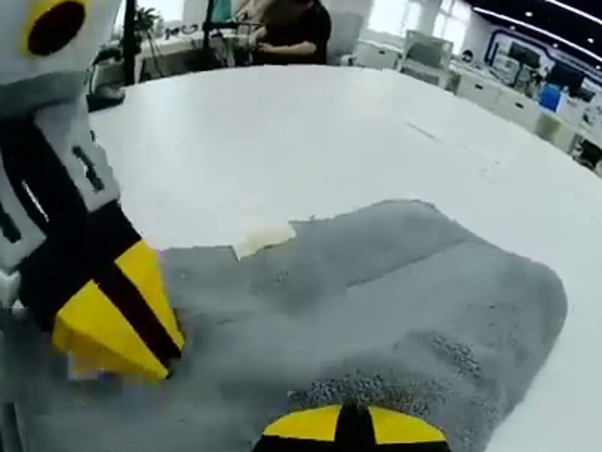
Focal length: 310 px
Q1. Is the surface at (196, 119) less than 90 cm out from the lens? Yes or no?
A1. yes

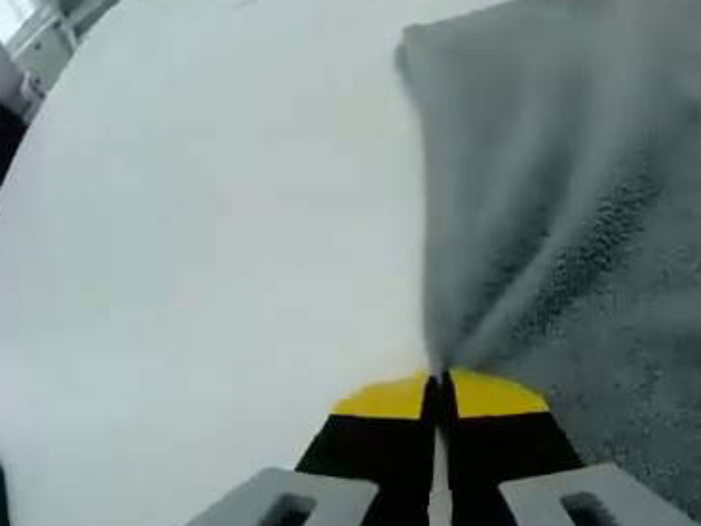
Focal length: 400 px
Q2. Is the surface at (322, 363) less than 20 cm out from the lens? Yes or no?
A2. yes

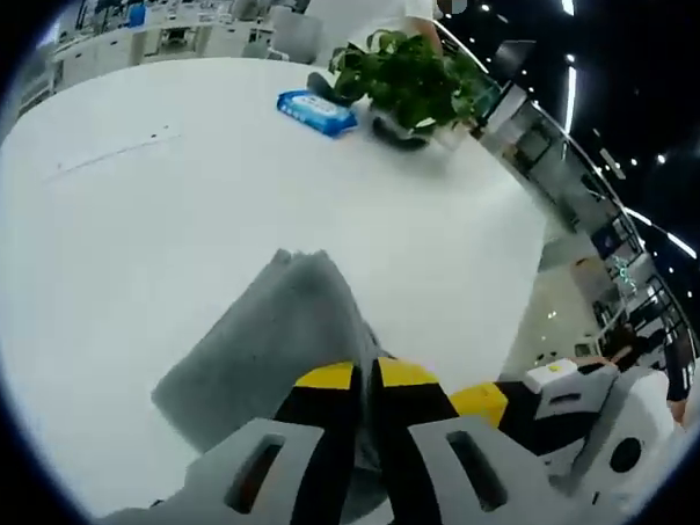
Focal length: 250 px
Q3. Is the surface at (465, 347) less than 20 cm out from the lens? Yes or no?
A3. no

